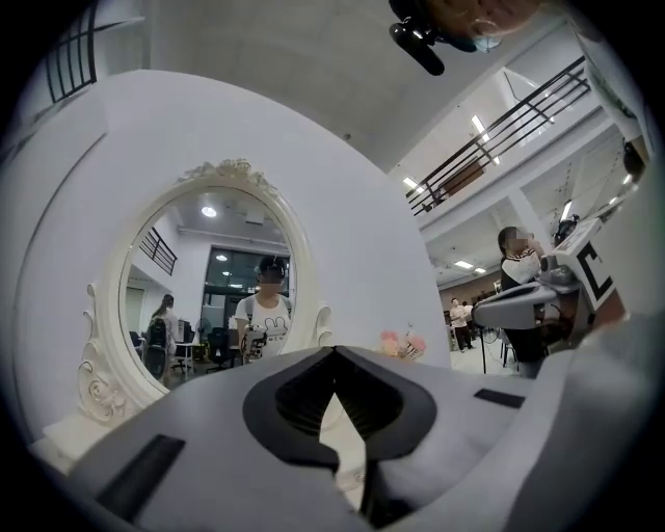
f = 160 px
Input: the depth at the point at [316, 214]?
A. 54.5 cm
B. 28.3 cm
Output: A. 54.5 cm
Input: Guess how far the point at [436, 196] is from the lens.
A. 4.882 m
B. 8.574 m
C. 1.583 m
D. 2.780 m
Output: D. 2.780 m
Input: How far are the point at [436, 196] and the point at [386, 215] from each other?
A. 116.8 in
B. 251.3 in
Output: A. 116.8 in
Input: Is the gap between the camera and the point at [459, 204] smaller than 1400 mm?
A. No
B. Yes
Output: A. No
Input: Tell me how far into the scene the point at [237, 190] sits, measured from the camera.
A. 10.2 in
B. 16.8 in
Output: B. 16.8 in
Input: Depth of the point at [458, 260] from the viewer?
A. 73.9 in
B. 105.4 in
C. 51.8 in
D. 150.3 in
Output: D. 150.3 in
